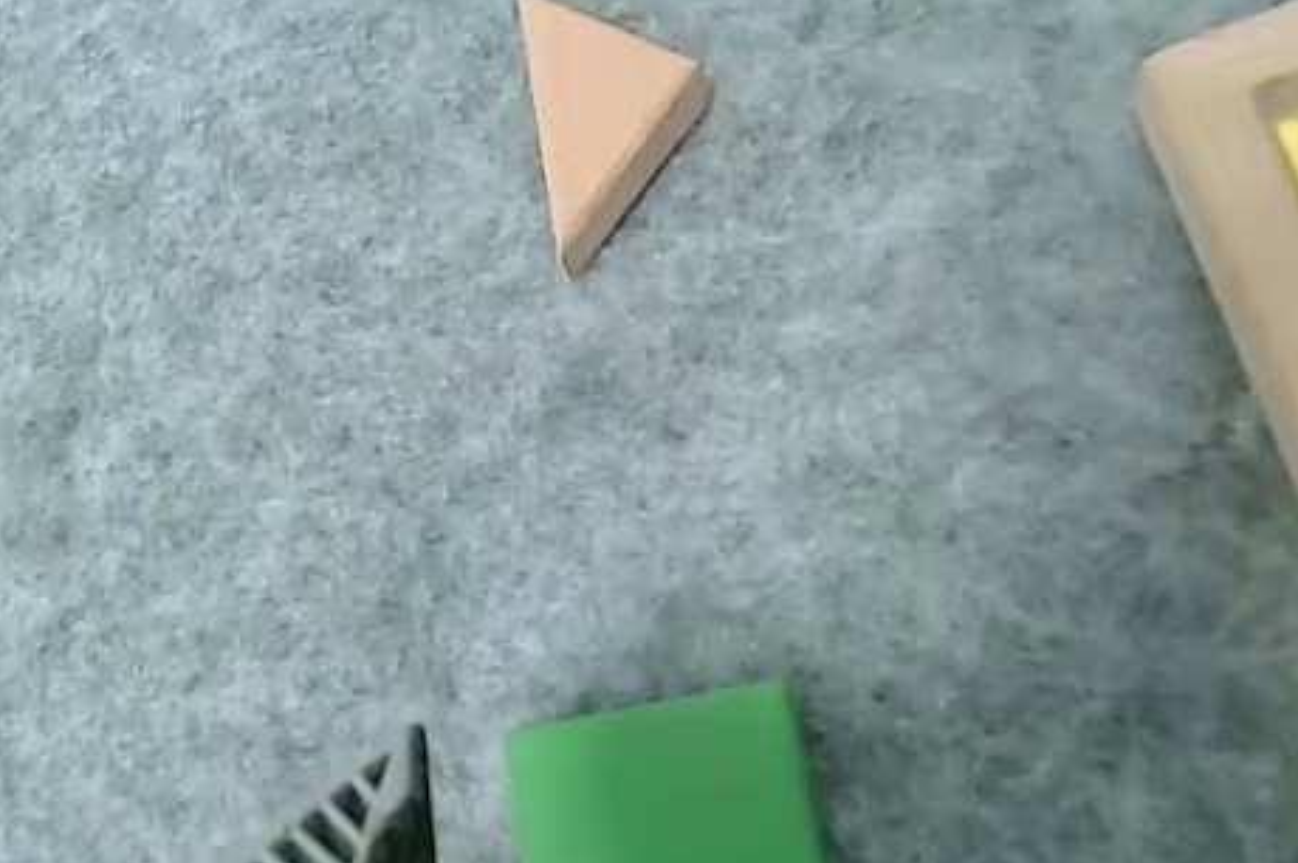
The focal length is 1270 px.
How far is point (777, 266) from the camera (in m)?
0.170
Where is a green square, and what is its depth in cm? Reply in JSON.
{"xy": [678, 855], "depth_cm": 14.5}
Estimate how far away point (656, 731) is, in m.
0.149
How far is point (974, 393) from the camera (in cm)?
15.7
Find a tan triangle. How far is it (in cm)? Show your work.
Position in the image: (605, 100)
Edge pixels: (536, 134), (704, 108)
Size in the image = √((704 - 536)² + (134 - 108)²) = 170 px
Real size ≈ 2.4 cm
Distance = focal length · real size / size in the image = 1270 · 2.4 / 170 = 17.9 cm
